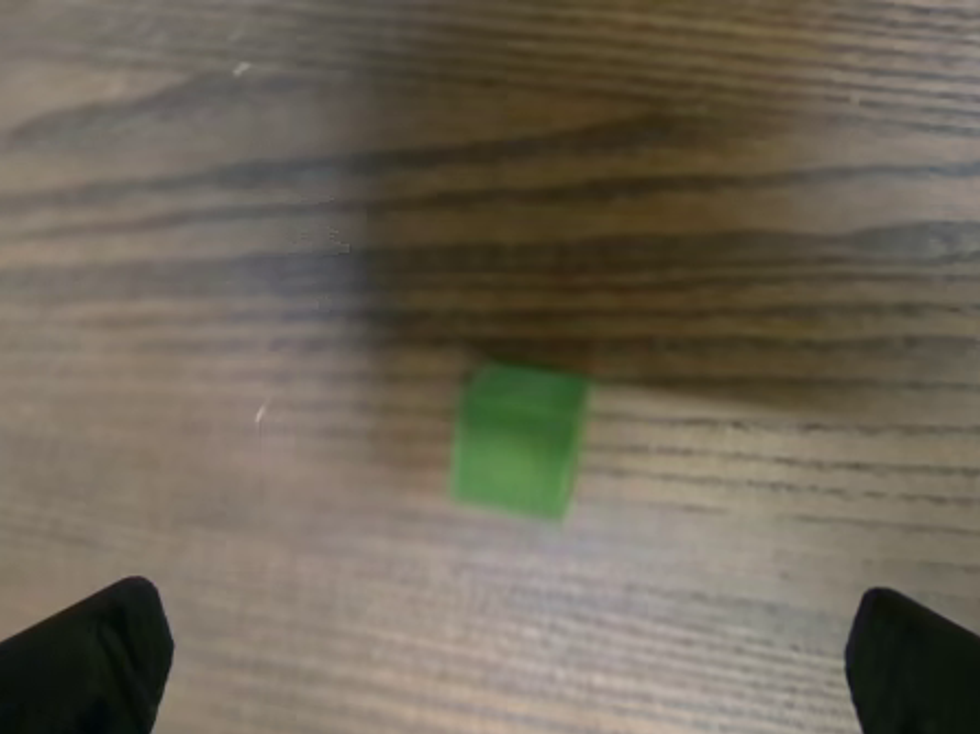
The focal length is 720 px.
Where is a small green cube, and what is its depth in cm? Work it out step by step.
Position in the image: (524, 440)
Endpoints: (456, 427), (577, 450)
Size in pixels = √((577 − 456)² + (450 − 427)²) = 123 px
Real size ≈ 2.6 cm
Distance = focal length × real size / size in pixels = 720 × 2.6 / 123 = 15.2 cm
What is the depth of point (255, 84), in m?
0.164
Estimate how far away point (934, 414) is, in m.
0.158
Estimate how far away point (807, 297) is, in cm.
15.6
